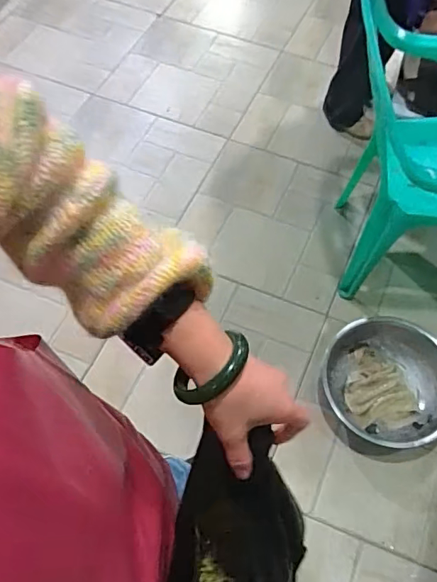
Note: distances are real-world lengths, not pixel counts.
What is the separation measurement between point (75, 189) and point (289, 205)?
1.543m

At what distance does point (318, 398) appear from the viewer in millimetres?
1413

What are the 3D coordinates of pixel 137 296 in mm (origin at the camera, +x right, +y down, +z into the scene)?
(-56, 6, 350)

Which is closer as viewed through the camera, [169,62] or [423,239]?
[423,239]

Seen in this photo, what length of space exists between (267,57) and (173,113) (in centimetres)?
55.8

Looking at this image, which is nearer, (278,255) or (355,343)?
(355,343)

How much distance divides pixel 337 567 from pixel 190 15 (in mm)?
2469

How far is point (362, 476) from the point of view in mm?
1287

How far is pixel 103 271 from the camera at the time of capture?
355 mm

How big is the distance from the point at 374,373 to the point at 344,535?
1.513ft

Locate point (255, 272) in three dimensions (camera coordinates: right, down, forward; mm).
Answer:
(133, -56, 1672)

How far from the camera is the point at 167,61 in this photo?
228.2 cm

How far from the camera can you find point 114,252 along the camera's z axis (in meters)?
0.354

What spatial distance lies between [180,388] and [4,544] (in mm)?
213

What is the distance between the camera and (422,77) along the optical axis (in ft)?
5.324

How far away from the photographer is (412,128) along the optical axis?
1.455 metres

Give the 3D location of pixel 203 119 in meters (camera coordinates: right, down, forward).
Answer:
(-0.051, -0.688, 2.065)

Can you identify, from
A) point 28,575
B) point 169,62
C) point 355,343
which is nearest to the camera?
point 28,575

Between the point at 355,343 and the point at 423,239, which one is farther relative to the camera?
the point at 423,239

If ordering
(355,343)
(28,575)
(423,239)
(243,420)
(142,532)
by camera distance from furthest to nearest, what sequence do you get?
(423,239), (355,343), (243,420), (142,532), (28,575)

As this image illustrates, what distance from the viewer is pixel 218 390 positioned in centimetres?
38.2

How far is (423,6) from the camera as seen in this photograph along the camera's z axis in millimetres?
1657
